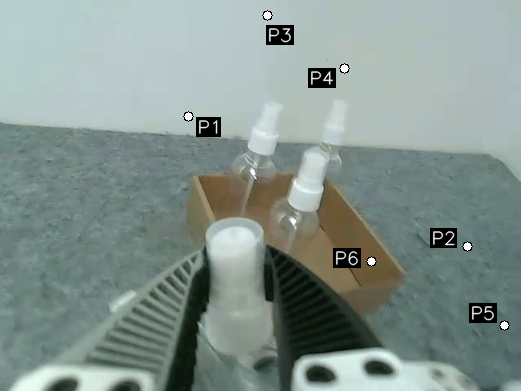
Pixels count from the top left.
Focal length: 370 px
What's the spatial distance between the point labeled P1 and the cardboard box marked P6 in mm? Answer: 288 mm.
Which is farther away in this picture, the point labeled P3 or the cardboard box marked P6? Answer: The point labeled P3.
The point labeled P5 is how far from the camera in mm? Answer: 367 mm.
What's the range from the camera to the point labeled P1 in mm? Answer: 478 mm.
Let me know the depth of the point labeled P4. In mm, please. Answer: 501 mm.
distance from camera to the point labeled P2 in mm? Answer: 454 mm.
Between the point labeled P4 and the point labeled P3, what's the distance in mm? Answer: 136 mm.
